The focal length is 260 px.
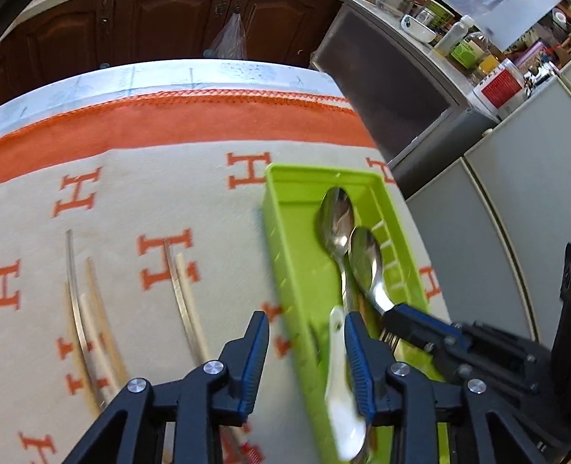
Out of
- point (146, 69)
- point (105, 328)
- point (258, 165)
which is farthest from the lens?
point (146, 69)

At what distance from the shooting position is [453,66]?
55.4cm

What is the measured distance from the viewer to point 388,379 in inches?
2.75

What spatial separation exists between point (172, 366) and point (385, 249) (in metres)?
0.207

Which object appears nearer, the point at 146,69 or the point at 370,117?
the point at 146,69

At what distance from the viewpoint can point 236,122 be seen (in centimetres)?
27.1

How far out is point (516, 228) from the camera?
0.380 m

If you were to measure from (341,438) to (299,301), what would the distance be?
0.120m

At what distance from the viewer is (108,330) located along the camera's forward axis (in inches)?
5.79

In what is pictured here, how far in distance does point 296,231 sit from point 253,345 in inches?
5.83

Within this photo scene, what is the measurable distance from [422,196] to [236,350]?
643mm

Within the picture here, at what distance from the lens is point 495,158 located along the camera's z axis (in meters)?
0.400

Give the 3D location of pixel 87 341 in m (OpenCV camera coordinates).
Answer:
(-0.148, 0.075, 0.137)

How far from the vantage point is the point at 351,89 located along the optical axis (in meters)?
0.716

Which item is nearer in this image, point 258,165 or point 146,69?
point 258,165

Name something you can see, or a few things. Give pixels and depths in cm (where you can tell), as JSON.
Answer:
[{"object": "lime-green tray", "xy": [286, 239]}, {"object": "blurred white ceramic spoon", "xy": [342, 390], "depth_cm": 17.1}]

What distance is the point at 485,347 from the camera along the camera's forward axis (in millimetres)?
113

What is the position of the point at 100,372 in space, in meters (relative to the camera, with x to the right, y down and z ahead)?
(-0.136, 0.096, 0.131)
